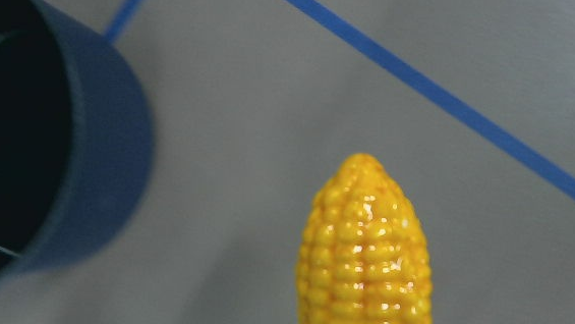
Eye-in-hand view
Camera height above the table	11.2 in
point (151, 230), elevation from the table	0.0 in
